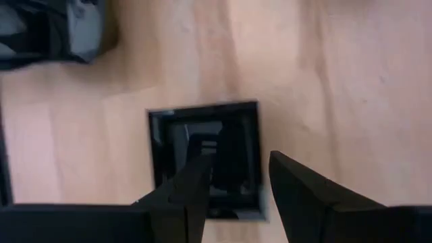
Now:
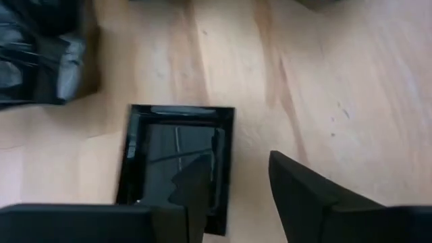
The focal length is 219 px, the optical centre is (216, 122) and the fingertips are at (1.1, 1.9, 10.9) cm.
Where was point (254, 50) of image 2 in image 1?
[289, 3]
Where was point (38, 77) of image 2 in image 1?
[49, 28]
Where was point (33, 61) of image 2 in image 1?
[36, 7]
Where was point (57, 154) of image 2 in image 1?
[82, 112]
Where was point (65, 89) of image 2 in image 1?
[82, 44]
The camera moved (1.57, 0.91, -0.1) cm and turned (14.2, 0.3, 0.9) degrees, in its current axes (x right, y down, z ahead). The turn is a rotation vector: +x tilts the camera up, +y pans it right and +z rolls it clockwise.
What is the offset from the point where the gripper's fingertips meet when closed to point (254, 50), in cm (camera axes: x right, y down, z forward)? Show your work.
Same point in image 1: (289, 3)
Lens distortion: small
Corrected for the turn = (289, 3) rotated by (-14.2, -0.3, -0.9) degrees = (280, 65)
Shift in x = 280 − 254 = 26 px
Pixels from centre = 280 − 216 = 64 px
Depth = (focal length × move right − pixels from centre × move ahead) / shift = (219 × 1.57 − 64 × (-0.1)) / 26 = (343.83 − (-6.4)) / 26 = 350.23 / 26 = 13.5 cm
Right of the camera = (x − centre x) × depth / focal length = (254 − 216) × 13.5 / 219 = 2.3 cm
Down from the camera = (y − centre y) × depth / focal length = (50 − 122) × 13.5 / 219 = -4.4 cm
From the fingertips = (right, down, depth) − fingertips = (2.3, -4.4, 13.5) − (1.1, 1.9, 10.9) = (1.2, -6.3, 2.6) cm
Would the fingertips close on that exact spot? no
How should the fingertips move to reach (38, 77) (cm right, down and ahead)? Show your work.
Same point in image 1: (49, 28)
Lens distortion: small
Corrected for the turn = (49, 28) rotated by (-14.2, -0.3, -0.9) degrees = (58, 89)
Shift in x = 58 − 38 = 20 px
Pixels from centre = 58 − 216 = -158 px
Depth = (focal length × move right − pixels from centre × move ahead) / shift = (219 × 1.57 − (-158) × (-0.1)) / 20 = (343.83 − 15.8) / 20 = 328.03 / 20 = 16.4 cm
Right of the camera ≈ -13.5 cm
Down from the camera ≈ -3.4 cm
From the fingertips = (right, down, depth) − fingertips = (-13.5, -3.4, 16.4) − (1.1, 1.9, 10.9) = (-14.6, -5.3, 5.5) cm
Would the fingertips close on that exact spot? no
